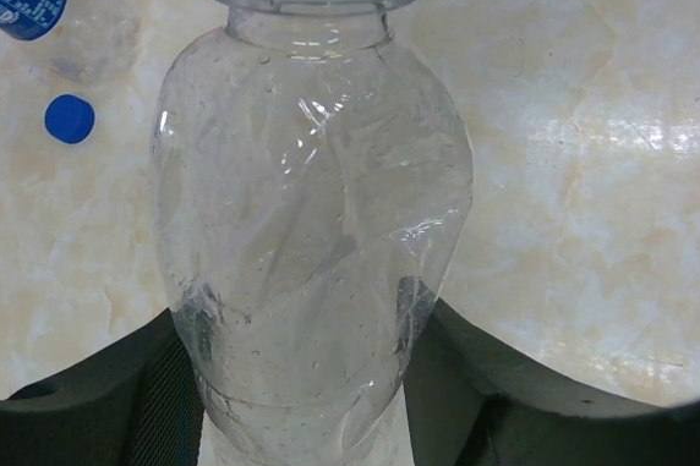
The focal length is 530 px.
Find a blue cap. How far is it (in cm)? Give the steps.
Pixel: (69, 113)
Opposite edges: (47, 107), (91, 129)
Span in pixels = sqrt((91 - 47)**2 + (129 - 107)**2) = 49 px
Actual span ~ 3.1 cm
Distance from the camera = focal length * actual span / span in pixels = 530 * 3.1 / 49 = 33.5 cm
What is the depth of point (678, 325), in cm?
23.3
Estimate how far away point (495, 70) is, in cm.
27.4
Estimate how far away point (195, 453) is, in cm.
12.1
